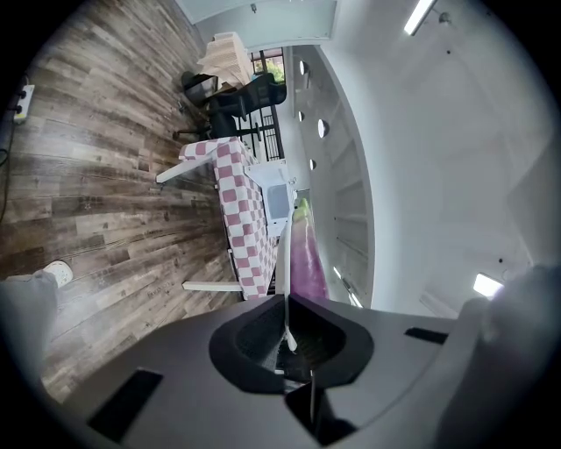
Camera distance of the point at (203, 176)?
Its depth is about 142 cm.
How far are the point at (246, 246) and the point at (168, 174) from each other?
Approximately 80 cm.
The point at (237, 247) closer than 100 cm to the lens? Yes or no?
yes
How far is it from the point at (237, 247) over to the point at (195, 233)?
Straight line: 77 cm.
